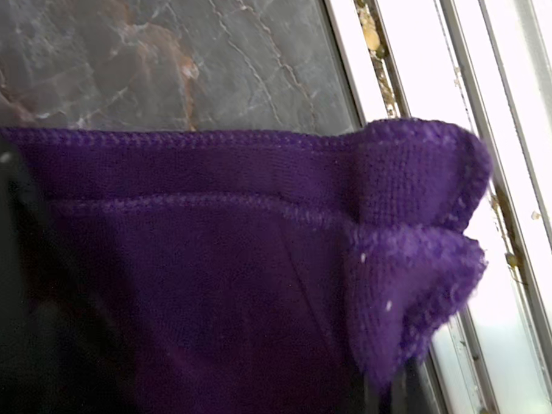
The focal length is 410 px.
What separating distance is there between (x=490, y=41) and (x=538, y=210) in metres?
0.068

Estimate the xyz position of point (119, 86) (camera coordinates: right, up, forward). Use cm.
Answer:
(-5.9, 4.6, 17.9)

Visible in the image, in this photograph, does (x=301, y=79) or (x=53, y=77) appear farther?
(x=53, y=77)

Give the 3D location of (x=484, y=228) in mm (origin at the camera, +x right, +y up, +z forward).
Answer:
(84, -9, 154)

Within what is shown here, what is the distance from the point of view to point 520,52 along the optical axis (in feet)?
0.458

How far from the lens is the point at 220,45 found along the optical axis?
0.550ft

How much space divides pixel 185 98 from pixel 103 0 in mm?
48

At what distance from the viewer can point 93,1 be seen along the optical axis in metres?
0.176

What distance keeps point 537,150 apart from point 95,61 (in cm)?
17.9

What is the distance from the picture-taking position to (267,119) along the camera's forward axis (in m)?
0.167

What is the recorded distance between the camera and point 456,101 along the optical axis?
0.491 ft

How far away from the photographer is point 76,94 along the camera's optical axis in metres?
0.183

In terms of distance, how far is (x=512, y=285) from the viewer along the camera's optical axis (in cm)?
15.5

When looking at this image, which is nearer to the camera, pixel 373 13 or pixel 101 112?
pixel 373 13

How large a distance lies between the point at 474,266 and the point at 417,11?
10.6 cm

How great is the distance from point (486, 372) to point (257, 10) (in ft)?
0.546

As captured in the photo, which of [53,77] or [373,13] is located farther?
[53,77]

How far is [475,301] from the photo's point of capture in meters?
0.158

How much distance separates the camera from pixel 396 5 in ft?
0.491

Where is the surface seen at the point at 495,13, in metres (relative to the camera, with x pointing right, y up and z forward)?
(0.086, 0.072, 0.140)

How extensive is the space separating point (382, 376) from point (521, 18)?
136 millimetres
